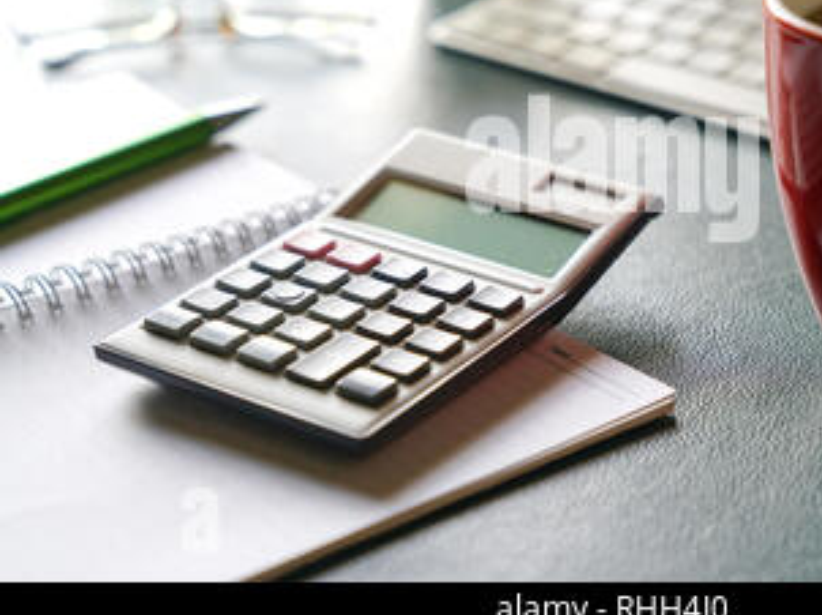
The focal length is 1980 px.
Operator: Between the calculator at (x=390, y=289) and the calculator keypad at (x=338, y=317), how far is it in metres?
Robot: About 0.017 m
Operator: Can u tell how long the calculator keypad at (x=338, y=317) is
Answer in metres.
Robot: About 0.089 m
